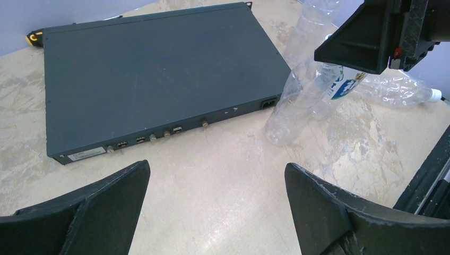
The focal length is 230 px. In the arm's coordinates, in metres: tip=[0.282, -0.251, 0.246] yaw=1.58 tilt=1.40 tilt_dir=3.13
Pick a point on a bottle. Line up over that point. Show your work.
Bottle: pixel (319, 10)
Where the gripper would land: (209, 227)
Error right in the image ≈ 0.182 m
Error up in the image ≈ 0.340 m
Image right, in the arm's axes = (cos(yaw), sin(yaw)) = (cos(1.58), sin(1.58)) = (-0.009, 1.000)
Image up, in the arm's axes = (-sin(yaw), cos(yaw)) = (-1.000, -0.009)
Move = error right × image right + error up × image up = 0.182 × (-0.009, 1.000) + 0.340 × (-1.000, -0.009) = (-0.342, 0.179) m
Target = tip + move = (0.282, -0.251) + (-0.342, 0.179) = (-0.060, -0.072) m
Distance to move = √((-0.342)² + 0.179²) = 0.386 m
Already lined up (within 0.02 m)? 0.386 ≥ 0.02, so no
